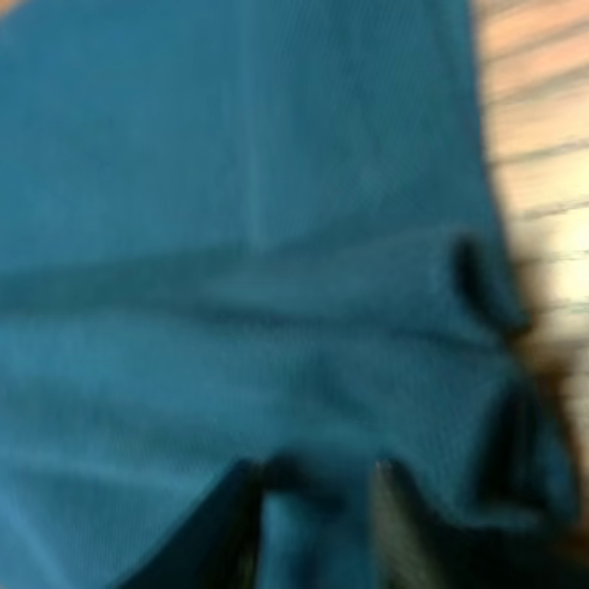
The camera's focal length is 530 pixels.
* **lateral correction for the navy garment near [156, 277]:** left
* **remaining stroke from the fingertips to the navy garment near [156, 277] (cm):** 6
